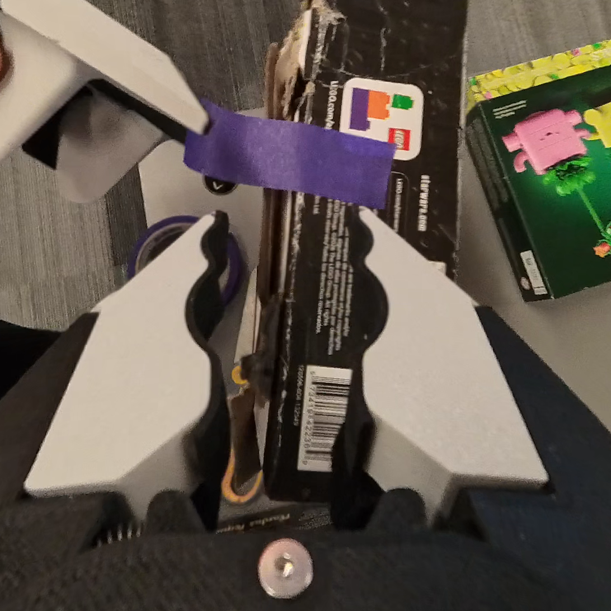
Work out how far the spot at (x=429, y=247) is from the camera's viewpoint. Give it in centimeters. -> 15.9 cm
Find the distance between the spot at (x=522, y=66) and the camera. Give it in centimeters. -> 38.6 cm
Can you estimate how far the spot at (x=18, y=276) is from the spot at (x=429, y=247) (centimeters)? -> 118.0 cm
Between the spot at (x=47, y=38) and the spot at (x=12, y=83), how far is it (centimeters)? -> 2.0 cm
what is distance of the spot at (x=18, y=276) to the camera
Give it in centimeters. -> 107.4 cm
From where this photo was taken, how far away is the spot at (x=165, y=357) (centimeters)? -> 8.3 cm
